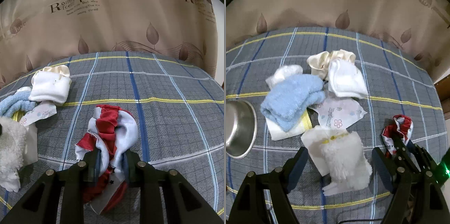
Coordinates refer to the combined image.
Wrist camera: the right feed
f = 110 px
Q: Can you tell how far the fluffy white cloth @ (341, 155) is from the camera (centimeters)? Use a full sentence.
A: Seen from the camera, the fluffy white cloth @ (341, 155) lies at a depth of 11cm.
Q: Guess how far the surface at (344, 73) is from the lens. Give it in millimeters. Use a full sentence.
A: The range from the camera to the surface at (344, 73) is 169mm.
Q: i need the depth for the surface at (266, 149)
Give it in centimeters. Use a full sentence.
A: The z-distance from the camera to the surface at (266, 149) is 15cm.
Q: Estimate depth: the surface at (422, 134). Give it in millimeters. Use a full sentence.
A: The camera is separated from the surface at (422, 134) by 234mm.
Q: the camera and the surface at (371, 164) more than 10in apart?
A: No.
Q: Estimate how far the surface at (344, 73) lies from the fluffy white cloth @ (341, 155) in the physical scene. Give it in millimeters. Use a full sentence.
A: The surface at (344, 73) lies at a distance from the fluffy white cloth @ (341, 155) of about 127mm.
